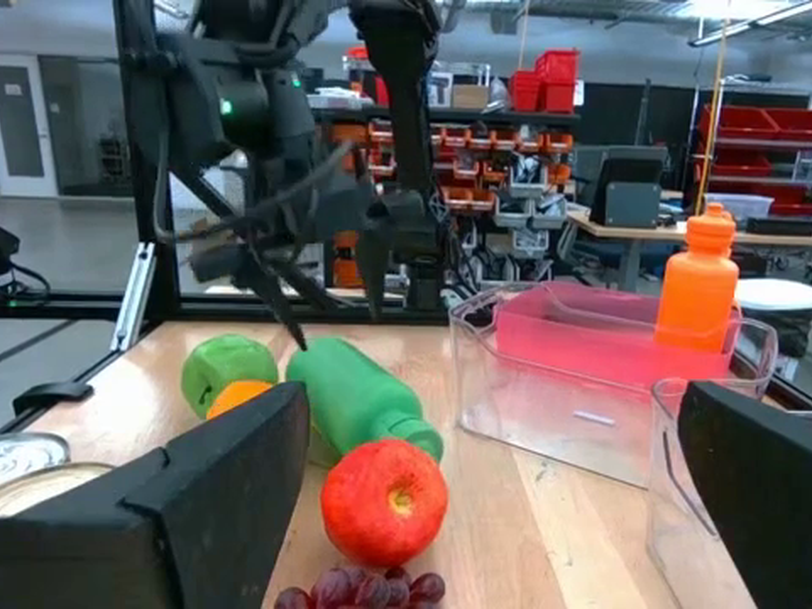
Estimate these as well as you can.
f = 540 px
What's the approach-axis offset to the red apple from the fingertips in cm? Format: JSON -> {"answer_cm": 15.3}
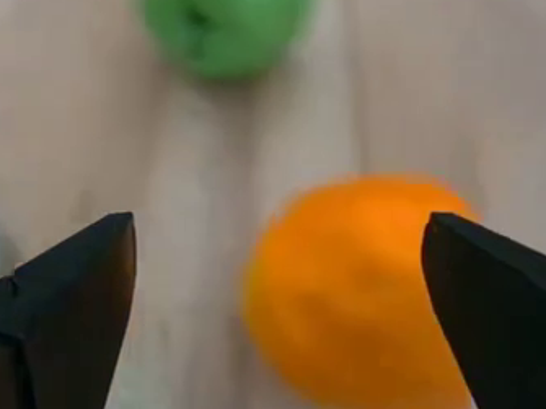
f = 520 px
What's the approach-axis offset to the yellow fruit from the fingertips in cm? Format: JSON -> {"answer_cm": 0.6}
